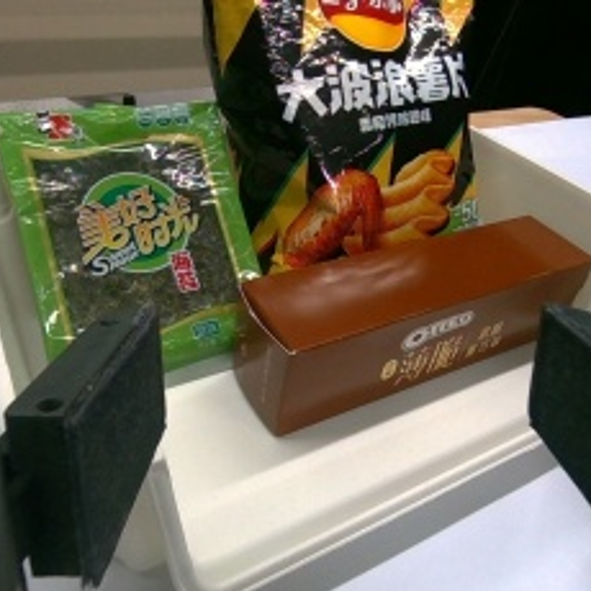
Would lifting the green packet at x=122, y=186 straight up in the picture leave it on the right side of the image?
no
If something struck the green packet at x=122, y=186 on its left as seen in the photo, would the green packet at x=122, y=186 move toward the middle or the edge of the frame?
the middle
